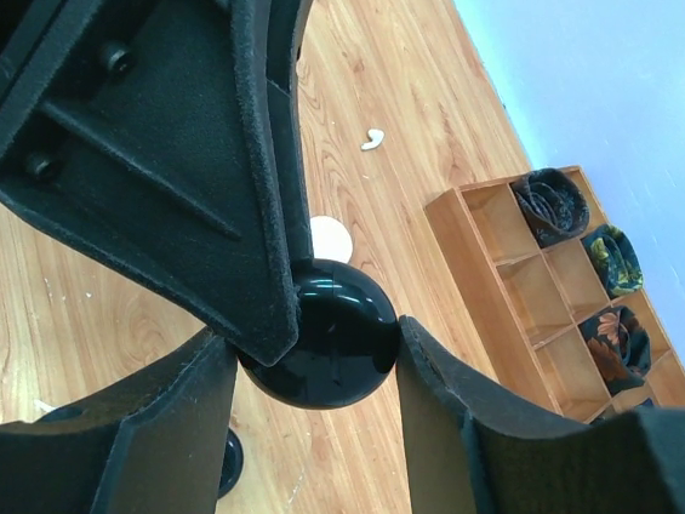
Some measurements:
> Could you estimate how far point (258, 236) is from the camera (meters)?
0.12
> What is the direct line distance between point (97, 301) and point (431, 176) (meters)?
0.36
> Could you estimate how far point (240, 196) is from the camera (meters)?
0.11
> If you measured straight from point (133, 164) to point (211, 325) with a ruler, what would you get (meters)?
0.04
